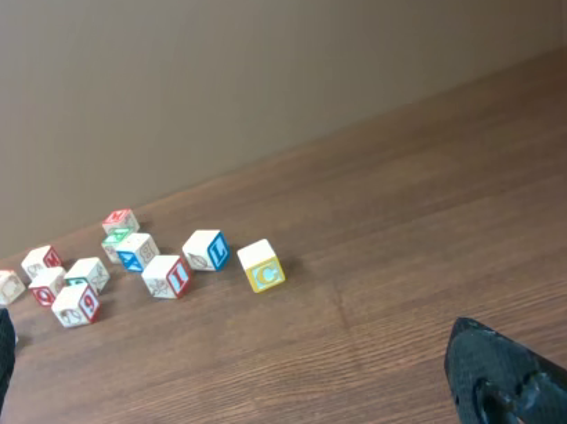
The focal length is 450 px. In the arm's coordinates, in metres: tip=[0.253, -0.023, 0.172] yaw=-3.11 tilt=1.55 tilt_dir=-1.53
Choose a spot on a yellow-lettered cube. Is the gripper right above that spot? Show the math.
Yellow-lettered cube: pixel (260, 265)
Spot straight below the gripper: below the picture
Gap right in the picture ≈ -0.033 m
Gap up in the picture ≈ 0.240 m
Picture right, in the arm's axes = (cos(yaw), sin(yaw)) = (cos(-3.11), sin(-3.11)) = (-1.000, -0.032)
Picture up, in the arm's axes = (-sin(yaw), cos(yaw)) = (0.032, -1.000)
Move = gap right × picture right + gap up × picture up = -0.033 × (-1.000, -0.032) + 0.240 × (0.032, -1.000) = (0.041, -0.239) m
Target = tip + move = (0.253, -0.023) + (0.041, -0.239) = (0.294, -0.262) m
Length of the move = √(0.041² + (-0.239)²) = 0.242 m
Lined up (within 0.02 m)? 0.242 ≥ 0.02, so no
